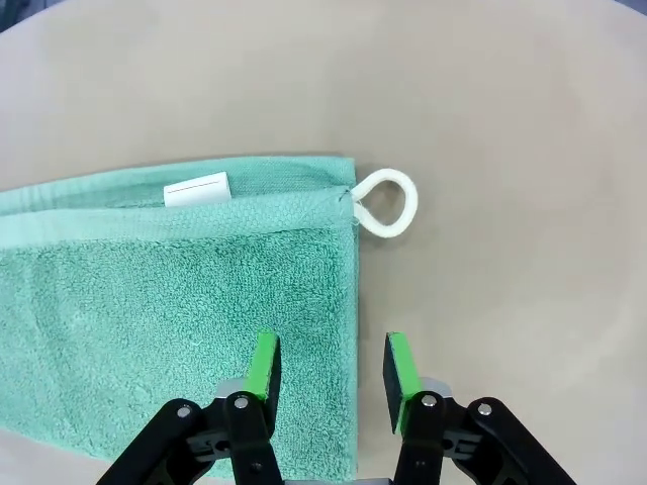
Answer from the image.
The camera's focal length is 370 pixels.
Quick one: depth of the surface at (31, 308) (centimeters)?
17.4 centimeters
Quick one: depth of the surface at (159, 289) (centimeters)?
16.8 centimeters
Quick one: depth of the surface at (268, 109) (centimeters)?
15.1 centimeters
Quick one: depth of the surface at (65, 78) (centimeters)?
14.7 centimeters
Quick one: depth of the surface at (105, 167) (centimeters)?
15.7 centimeters
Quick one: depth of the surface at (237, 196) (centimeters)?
15.9 centimeters
